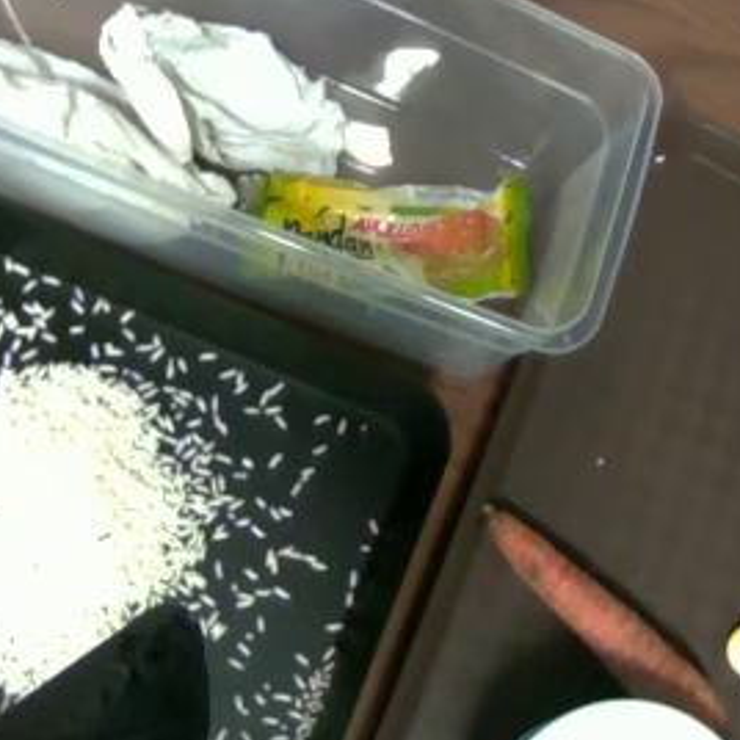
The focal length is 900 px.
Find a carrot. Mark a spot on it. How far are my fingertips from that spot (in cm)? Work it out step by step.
Where the fingertips would meet: at (464, 650), depth ≈ 9.5 cm
Carrot: at (622, 639), depth ≈ 36.8 cm
Forward = object depth − fingertip depth = 36.8 − 9.5 = 27.3 cm
Right of the fingertips ≈ 6.2 cm
Down from the fingertips ≈ 9.2 cm
Straight-line distance = √(forward² + right² + down²) = √(27.3² + 6.2² + 9.2²) = 29.5 cm
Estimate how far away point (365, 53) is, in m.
0.394
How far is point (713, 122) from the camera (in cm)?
47.6
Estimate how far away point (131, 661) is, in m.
0.077
